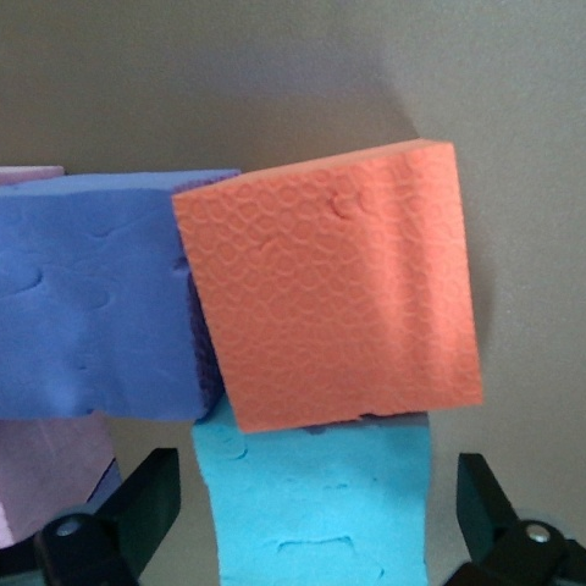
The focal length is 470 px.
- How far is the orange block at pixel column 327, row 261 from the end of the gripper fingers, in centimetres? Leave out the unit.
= 9.5
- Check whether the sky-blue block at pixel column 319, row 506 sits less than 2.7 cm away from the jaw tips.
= Nope
